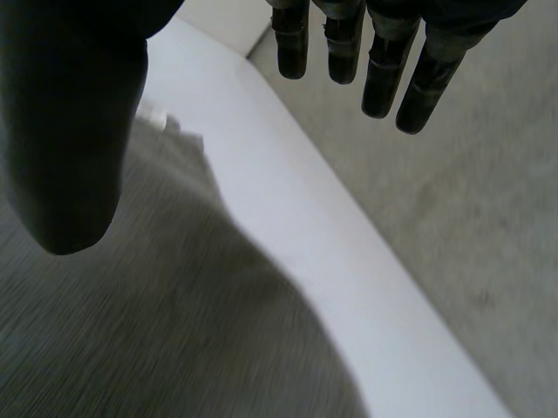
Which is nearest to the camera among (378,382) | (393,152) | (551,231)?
(378,382)

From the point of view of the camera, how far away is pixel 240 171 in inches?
17.73

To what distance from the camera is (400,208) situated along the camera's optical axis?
0.62 metres

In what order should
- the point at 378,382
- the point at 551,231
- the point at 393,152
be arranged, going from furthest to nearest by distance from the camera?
the point at 393,152 → the point at 551,231 → the point at 378,382

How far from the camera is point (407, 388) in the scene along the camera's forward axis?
0.37m

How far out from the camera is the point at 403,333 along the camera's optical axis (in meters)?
0.45

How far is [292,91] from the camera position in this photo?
32.16 inches

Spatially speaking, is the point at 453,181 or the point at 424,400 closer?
the point at 424,400

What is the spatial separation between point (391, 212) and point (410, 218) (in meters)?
0.04

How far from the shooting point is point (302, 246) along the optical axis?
42.8 centimetres

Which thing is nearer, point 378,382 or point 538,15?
point 378,382

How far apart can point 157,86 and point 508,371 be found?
642 mm

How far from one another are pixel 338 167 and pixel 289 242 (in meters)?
0.34

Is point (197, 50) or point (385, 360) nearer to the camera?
point (385, 360)

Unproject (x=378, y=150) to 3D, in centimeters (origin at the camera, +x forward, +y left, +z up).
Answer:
(66.2, -19.8, 10.8)

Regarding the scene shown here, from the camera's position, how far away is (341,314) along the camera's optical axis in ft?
1.25

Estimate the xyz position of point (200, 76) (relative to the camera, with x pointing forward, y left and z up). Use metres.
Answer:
(0.580, 0.128, 0.220)

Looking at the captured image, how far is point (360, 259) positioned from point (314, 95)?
42.4cm

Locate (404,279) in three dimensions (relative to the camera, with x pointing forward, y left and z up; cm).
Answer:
(57.5, -21.6, -12.4)

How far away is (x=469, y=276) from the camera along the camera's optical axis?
542 millimetres

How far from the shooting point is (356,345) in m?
0.36

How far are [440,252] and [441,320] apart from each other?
0.11m

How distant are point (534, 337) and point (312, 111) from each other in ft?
1.87
